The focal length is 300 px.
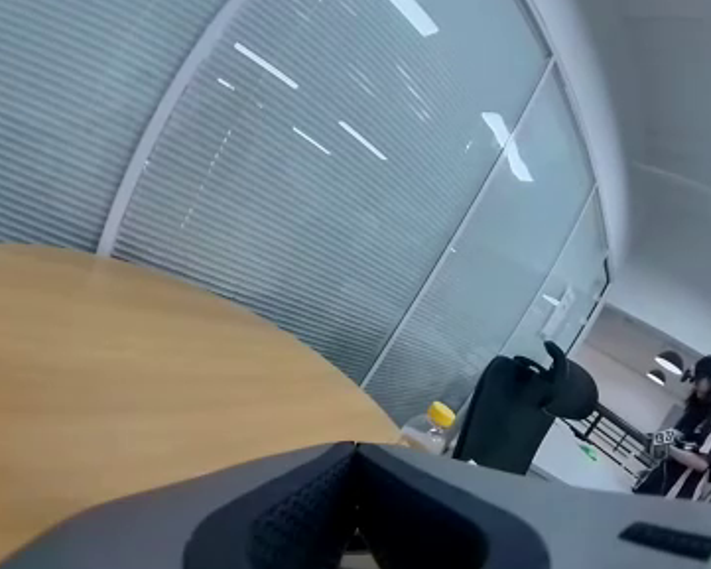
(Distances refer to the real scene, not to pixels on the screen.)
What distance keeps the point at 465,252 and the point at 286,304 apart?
825mm

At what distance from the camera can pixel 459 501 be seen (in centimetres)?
6.2

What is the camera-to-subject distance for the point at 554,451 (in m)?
1.025

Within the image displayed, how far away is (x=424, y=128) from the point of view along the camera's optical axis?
955mm

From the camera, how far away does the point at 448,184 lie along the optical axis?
3.605ft

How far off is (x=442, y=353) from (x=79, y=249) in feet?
5.139

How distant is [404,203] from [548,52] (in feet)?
3.621

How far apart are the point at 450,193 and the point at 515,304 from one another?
100.9 cm

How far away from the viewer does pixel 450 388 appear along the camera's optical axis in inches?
69.03

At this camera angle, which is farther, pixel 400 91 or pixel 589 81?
pixel 589 81

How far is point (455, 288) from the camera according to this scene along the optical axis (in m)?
1.365

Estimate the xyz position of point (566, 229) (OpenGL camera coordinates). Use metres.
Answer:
(1.406, 0.384, -1.745)

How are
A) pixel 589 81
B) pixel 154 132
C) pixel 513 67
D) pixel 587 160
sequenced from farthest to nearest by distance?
1. pixel 587 160
2. pixel 589 81
3. pixel 513 67
4. pixel 154 132

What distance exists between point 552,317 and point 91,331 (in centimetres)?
277.1

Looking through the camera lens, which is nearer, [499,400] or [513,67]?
[499,400]

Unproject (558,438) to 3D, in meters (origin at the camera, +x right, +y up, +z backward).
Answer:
(1.046, -0.779, -1.243)

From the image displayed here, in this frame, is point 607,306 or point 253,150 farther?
point 607,306

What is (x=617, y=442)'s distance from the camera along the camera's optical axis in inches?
101.46

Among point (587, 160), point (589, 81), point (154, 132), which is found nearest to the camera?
point (154, 132)

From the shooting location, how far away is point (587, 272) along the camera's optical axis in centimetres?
229.2

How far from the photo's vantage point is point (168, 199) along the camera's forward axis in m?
0.679

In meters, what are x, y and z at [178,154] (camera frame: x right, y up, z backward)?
(-0.437, 0.327, -0.648)

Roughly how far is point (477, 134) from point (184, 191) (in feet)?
3.466
